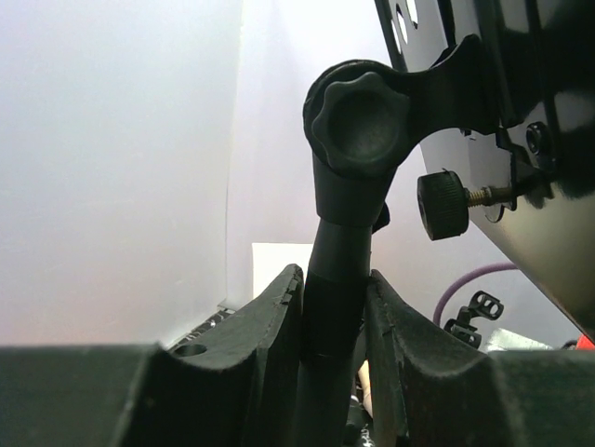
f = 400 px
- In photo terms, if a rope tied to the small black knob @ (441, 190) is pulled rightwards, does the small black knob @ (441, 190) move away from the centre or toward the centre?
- Away from the centre.
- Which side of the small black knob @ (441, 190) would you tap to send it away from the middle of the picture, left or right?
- Left.
